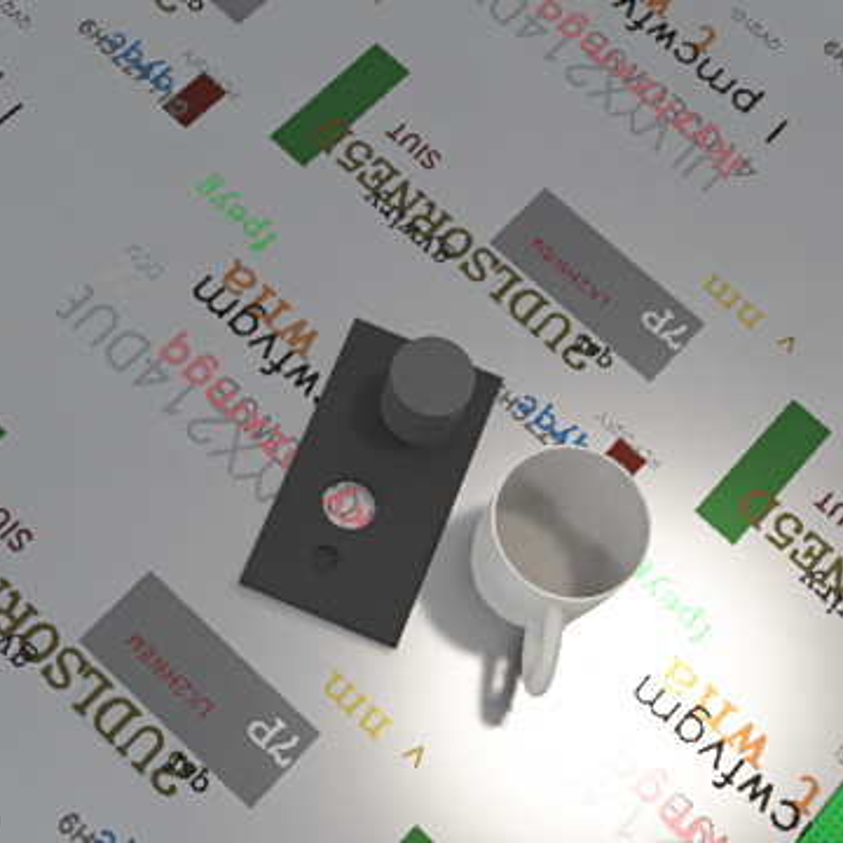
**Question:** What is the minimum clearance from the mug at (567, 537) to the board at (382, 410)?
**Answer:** 16 mm

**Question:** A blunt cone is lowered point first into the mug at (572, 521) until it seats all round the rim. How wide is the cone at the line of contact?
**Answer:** 74 mm

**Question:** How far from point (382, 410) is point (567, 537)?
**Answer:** 116 mm

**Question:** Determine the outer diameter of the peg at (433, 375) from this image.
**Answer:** 43 mm

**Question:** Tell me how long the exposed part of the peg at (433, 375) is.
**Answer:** 43 mm

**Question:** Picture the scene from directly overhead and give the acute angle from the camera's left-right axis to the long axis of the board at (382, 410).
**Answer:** 69 deg

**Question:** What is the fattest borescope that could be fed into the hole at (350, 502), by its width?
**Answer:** 28 mm

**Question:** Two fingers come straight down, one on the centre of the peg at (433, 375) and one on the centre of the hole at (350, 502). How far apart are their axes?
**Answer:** 66 mm

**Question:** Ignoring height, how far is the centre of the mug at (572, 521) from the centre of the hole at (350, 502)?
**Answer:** 102 mm

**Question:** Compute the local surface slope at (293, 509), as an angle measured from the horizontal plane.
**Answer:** 0 deg

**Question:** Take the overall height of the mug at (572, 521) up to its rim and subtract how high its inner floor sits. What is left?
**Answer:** 74 mm

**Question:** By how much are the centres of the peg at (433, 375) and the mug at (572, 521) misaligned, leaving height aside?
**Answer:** 101 mm

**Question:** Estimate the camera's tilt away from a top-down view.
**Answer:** 22 deg

